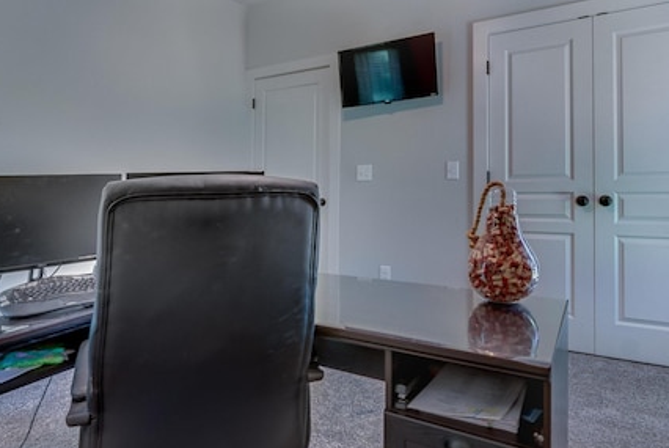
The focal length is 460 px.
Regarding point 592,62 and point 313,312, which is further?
point 592,62

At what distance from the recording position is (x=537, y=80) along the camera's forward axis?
2.80m

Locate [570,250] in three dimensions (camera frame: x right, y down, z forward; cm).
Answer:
(143, 15, 280)

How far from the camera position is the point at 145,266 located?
2.87 ft

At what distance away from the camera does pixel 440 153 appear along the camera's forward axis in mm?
3183

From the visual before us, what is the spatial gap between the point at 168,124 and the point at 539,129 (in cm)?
261

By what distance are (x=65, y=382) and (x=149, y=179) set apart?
216cm

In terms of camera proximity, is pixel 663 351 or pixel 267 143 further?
pixel 267 143

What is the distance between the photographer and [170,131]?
11.2 feet

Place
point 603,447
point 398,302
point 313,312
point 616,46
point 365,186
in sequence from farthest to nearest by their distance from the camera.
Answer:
point 365,186 → point 616,46 → point 603,447 → point 398,302 → point 313,312

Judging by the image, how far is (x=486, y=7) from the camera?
116 inches

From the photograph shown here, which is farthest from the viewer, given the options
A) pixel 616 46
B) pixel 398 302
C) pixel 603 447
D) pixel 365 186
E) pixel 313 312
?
pixel 365 186

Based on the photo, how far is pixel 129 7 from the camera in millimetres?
3053

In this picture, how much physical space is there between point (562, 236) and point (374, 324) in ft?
6.93

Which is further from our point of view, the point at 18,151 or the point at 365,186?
the point at 365,186

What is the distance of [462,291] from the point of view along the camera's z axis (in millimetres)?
1507

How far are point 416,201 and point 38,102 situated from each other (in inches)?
98.7

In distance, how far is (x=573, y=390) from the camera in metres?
2.35

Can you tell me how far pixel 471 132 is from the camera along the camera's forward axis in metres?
3.05

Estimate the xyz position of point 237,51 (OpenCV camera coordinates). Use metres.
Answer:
(-0.87, -1.56, 3.96)

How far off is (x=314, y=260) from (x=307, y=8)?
10.5 ft

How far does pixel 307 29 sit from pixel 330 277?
2.68 m

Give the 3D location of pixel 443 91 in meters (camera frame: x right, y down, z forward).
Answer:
(0.76, -0.93, 3.13)
